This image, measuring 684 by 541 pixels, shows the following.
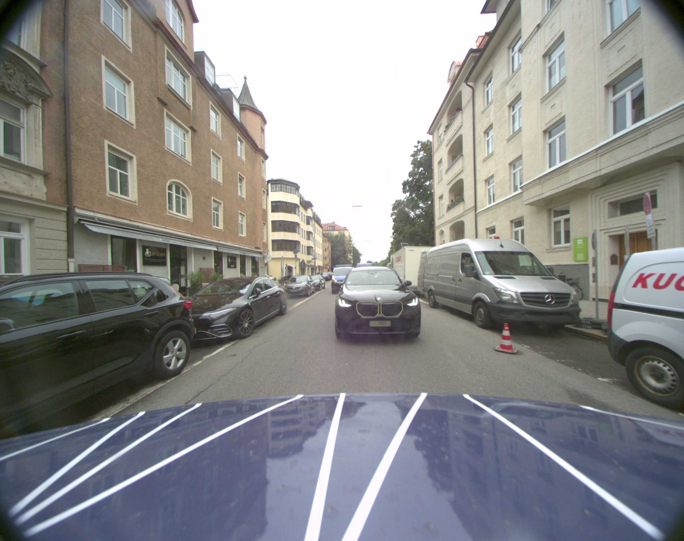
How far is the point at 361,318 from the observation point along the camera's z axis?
16.6 feet

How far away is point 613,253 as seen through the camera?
361 inches

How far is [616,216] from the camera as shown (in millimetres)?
9137

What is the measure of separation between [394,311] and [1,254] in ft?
42.6

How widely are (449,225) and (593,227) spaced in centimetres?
1532

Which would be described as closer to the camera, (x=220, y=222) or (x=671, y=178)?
(x=671, y=178)

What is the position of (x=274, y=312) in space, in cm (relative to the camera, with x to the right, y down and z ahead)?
(-229, 130, 796)

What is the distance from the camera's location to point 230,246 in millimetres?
18617

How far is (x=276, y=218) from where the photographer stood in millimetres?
39797

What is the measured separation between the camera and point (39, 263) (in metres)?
7.41

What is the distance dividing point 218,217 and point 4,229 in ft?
33.3

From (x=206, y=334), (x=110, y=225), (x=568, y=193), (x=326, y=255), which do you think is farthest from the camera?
(x=326, y=255)

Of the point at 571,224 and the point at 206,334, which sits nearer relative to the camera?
the point at 206,334

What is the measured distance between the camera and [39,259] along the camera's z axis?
7.40 meters

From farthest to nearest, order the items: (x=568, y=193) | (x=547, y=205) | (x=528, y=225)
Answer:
(x=528, y=225) > (x=547, y=205) > (x=568, y=193)

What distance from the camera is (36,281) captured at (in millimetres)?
7329

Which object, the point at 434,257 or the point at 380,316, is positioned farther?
the point at 434,257

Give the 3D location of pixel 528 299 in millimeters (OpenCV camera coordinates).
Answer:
(4071, 567, 5268)

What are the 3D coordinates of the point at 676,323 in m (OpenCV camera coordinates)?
(3.44, 0.52, 2.48)

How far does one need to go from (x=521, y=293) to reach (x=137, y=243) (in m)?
14.4

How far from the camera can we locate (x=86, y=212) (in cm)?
875

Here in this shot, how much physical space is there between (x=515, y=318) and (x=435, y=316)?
3437 mm

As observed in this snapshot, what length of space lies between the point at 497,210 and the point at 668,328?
16.1 metres
